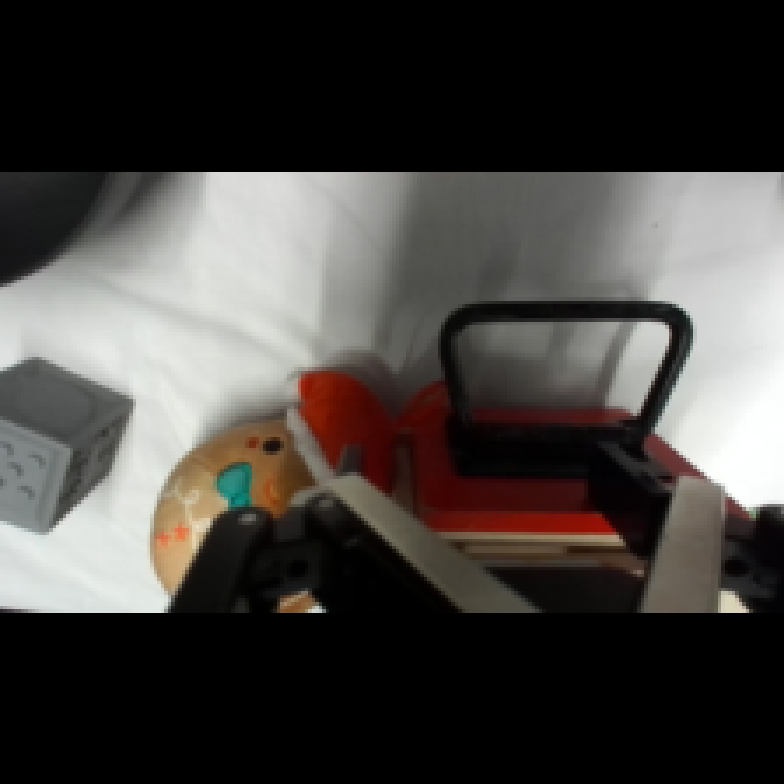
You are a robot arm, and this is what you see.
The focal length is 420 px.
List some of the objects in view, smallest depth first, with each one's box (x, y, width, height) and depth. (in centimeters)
gingerbread plush toy: [150, 371, 246, 224]; 17.6 cm
black round object: [0, 172, 140, 112]; 19.2 cm
gray cube: [0, 360, 133, 176]; 19.5 cm

